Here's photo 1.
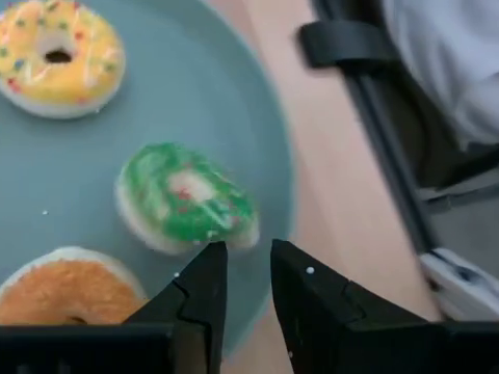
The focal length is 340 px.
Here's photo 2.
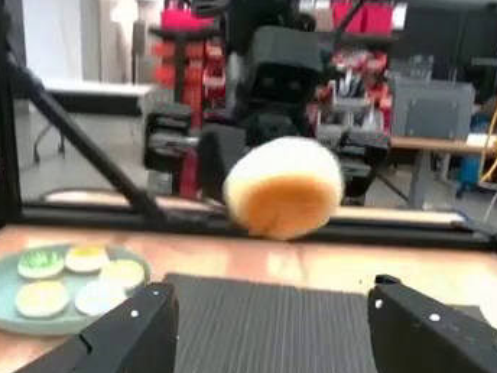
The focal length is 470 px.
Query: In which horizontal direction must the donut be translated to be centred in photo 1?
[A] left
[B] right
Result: [B] right
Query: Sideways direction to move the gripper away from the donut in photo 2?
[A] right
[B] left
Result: [A] right
